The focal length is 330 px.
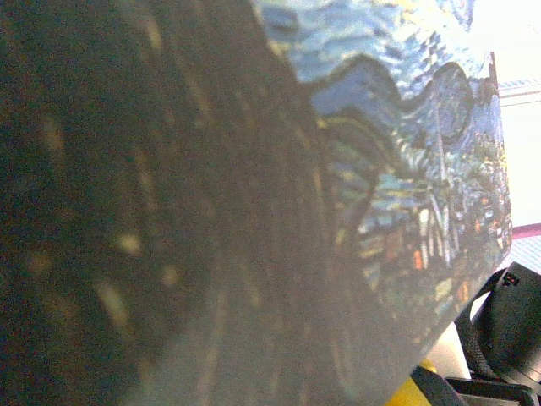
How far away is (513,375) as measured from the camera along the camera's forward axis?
185 millimetres

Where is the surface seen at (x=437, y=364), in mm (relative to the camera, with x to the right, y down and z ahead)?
(82, 77, 157)

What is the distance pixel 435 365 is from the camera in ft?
0.514

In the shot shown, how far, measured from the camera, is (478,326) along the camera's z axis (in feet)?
0.664

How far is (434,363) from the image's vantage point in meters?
0.157

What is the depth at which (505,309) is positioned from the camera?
19.3 cm

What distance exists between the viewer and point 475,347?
0.655 feet

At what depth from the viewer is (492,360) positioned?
192 millimetres

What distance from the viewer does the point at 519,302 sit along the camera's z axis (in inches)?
7.44

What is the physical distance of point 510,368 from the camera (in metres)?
0.186
